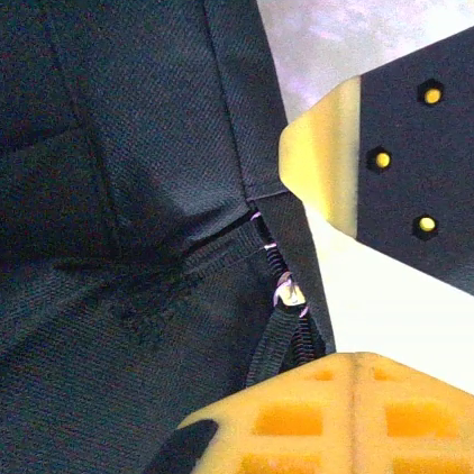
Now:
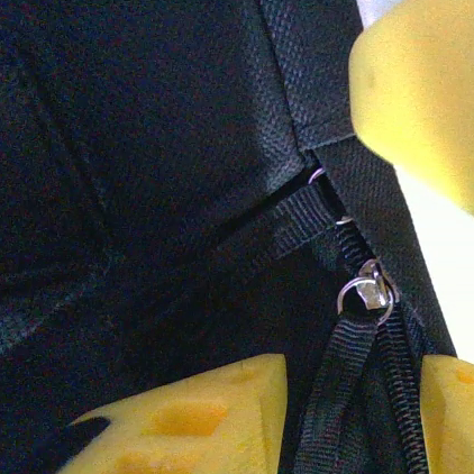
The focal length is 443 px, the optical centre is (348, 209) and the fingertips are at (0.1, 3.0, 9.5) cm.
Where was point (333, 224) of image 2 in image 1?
[264, 246]
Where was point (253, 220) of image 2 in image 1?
[214, 241]
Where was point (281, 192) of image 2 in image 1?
[233, 224]
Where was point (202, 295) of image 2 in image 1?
[176, 288]
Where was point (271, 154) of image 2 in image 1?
[229, 201]
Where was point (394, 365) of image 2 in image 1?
[302, 349]
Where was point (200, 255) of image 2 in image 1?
[179, 259]
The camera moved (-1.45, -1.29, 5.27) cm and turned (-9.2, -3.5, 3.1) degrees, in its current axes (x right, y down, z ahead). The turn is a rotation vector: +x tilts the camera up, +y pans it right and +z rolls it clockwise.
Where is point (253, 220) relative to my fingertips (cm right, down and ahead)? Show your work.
In image 1: (214, 241)
Lens distortion: small
Corrected for the turn = (214, 241) rotated by (9.2, 3.5, -3.1) degrees = (243, 176)
Parallax in y = 176 - 220 = -44 px
Pixels from centre = 176 - 209 = -33 px
Depth = (focal length * move down - pixels from centre * move ahead) / parallax = (443 * (-1.29) - (-33) * 5.27) / (-44) = (-571.47 - (-173.91)) / (-44) = -397.56 / (-44) = 9.0 cm
Right of the camera = (x - centre x) * depth / focal length = (253 - 348) * 9.0 / 443 = -1.9 cm
Down from the camera = (y - centre y) * depth / focal length = (220 - 209) * 9.0 / 443 = 0.2 cm
From the fingertips = (right, down, depth) - fingertips = (-1.9, 0.2, 9.0) - (0.1, 3.0, 9.5) = (-2.0, -2.8, -0.5) cm
Would the fingertips close on that exact spot? no
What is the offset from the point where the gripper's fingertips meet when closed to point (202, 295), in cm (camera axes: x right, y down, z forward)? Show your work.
In image 1: (176, 288)
Lens distortion: small
Corrected for the turn = (176, 288) rotated by (9.2, 3.5, -3.1) degrees = (211, 223)
Parallax in y = 223 - 295 = -72 px
Pixels from centre = 223 - 209 = 14 px
Depth = (focal length * move down - pixels from centre * move ahead) / parallax = (443 * (-1.29) - 14 * 5.27) / (-72) = (-571.47 - 73.78) / (-72) = -645.25 / (-72) = 9.0 cm
Right of the camera = (x - centre x) * depth / focal length = (202 - 348) * 9.0 / 443 = -3.0 cm
Down from the camera = (y - centre y) * depth / focal length = (295 - 209) * 9.0 / 443 = 1.7 cm
From the fingertips = (right, down, depth) - fingertips = (-3.0, 1.7, 9.0) - (0.1, 3.0, 9.5) = (-3.1, -1.3, -0.5) cm
Would the fingertips close on that exact spot? maybe
